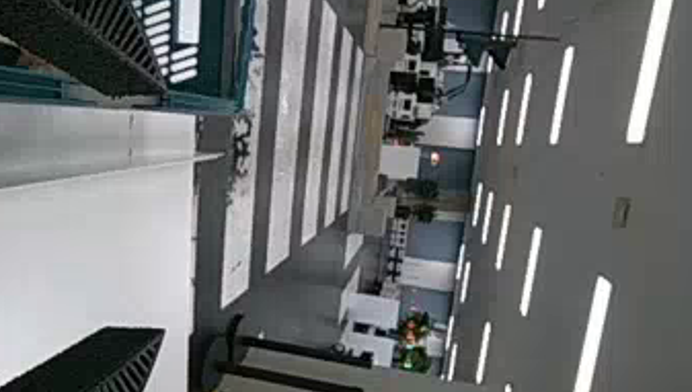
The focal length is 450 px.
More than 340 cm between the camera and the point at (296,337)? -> yes
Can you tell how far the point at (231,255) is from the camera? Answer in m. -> 2.633 m
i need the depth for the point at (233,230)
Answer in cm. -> 261.3 cm
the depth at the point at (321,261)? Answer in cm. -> 518.0 cm
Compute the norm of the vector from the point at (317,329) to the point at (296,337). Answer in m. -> 1.037 m
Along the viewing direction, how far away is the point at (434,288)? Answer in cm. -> 1533.6 cm
